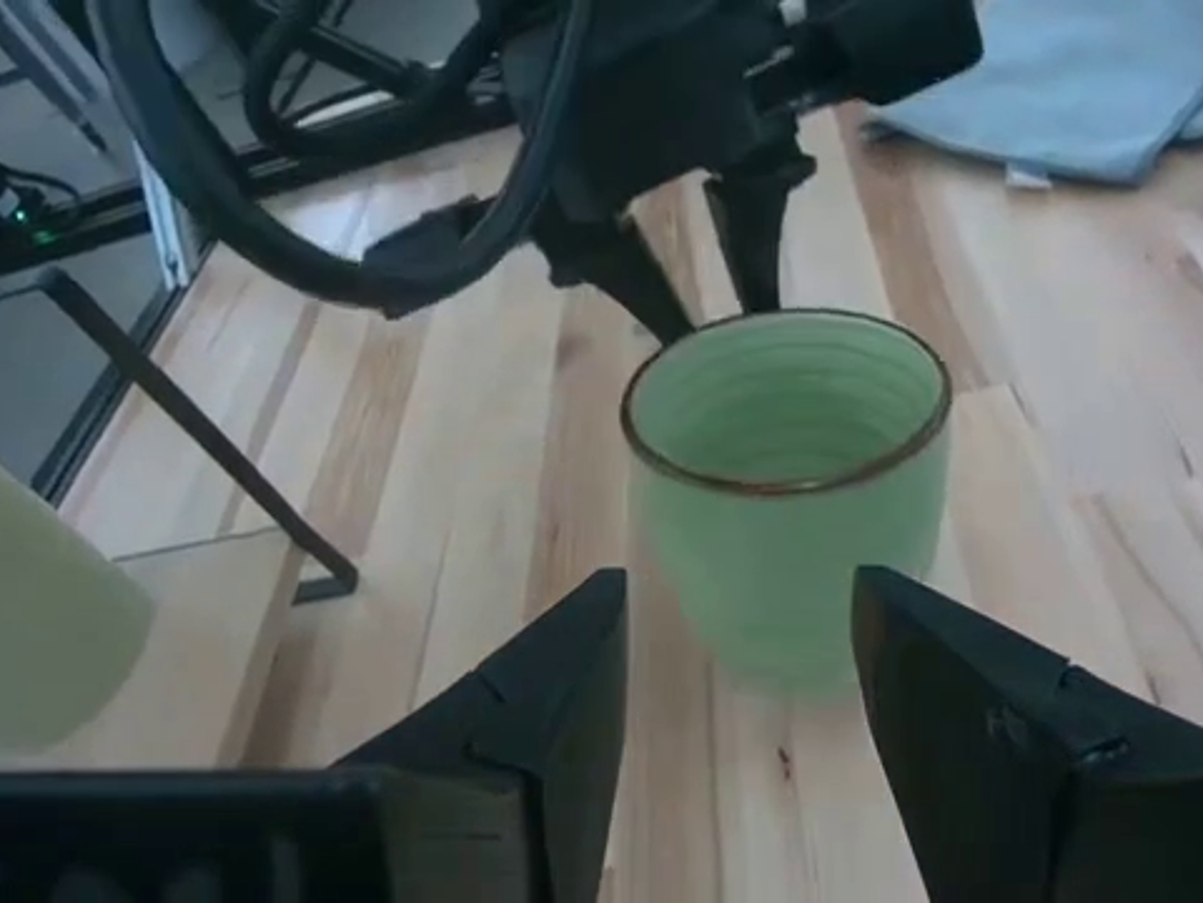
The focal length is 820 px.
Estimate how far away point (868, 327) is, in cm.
24.1
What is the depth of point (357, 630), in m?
0.361
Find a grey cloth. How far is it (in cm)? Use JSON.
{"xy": [1106, 79], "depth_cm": 43.9}
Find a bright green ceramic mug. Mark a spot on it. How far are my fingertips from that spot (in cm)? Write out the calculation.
Where the fingertips would meet: pixel (740, 594), depth: about 10.9 cm
Bright green ceramic mug: pixel (785, 412), depth: about 26.5 cm
Ahead = object depth - fingertip depth = 26.5 - 10.9 = 15.6 cm
Right of the fingertips: about 3.0 cm
Down from the fingertips: about -3.2 cm
Total distance = sqrt(ahead^2 + right^2 + down^2) = sqrt(15.6^2 + 3.0^2 + (-3.2)^2) = 16.2 cm
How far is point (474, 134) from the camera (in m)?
0.654
